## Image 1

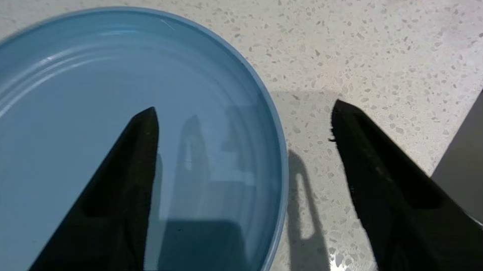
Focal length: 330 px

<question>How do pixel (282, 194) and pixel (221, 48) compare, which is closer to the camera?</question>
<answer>Pixel (282, 194).</answer>
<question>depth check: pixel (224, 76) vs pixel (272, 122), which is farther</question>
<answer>Pixel (224, 76).</answer>
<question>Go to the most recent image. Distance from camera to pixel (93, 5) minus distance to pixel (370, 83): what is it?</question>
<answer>46 mm.</answer>
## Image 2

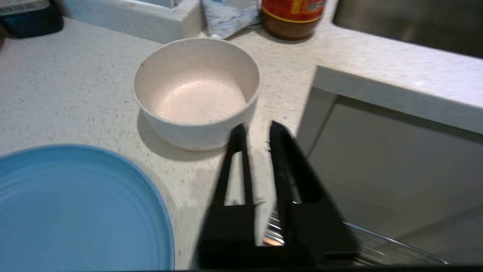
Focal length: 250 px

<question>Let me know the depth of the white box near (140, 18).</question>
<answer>357 mm.</answer>
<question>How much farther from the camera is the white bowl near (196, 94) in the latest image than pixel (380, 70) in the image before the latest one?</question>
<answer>93 mm.</answer>
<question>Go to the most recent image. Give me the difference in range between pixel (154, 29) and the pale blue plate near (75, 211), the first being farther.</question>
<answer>148 mm.</answer>
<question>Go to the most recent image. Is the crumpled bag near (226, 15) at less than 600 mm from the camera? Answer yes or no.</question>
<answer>Yes.</answer>
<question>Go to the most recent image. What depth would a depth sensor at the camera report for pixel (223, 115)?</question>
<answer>275 mm.</answer>
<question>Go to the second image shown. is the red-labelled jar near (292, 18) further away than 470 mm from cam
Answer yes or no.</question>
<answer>No.</answer>
